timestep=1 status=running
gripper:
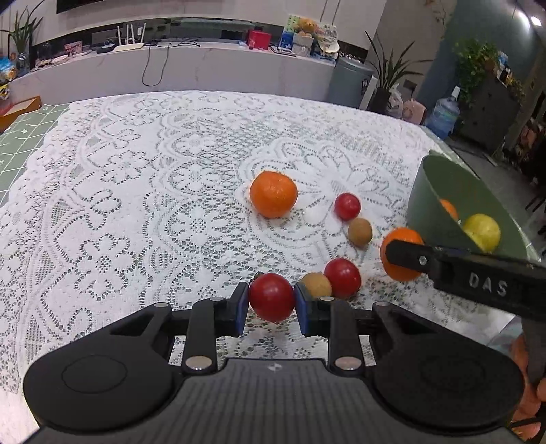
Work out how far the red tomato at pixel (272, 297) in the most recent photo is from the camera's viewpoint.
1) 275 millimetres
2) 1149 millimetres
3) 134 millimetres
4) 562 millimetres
3

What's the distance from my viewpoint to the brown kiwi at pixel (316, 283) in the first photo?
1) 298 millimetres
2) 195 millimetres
2

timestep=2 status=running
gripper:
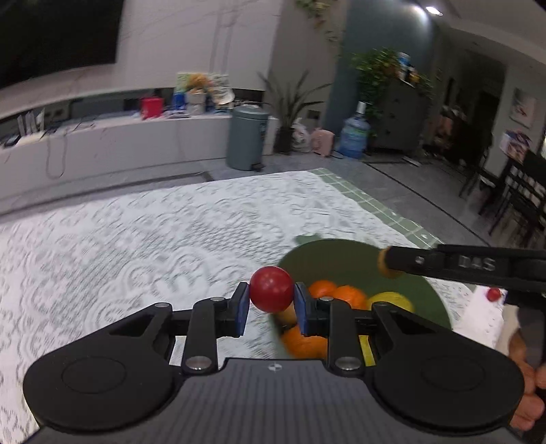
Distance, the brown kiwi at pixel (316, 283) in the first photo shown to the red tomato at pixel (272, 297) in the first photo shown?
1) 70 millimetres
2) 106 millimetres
1

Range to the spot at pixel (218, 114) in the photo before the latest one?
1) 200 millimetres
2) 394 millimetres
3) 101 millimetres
2

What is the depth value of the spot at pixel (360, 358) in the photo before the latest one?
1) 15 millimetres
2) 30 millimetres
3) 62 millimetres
3

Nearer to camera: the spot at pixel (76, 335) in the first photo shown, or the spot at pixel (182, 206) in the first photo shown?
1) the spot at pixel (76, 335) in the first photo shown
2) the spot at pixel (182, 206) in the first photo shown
1

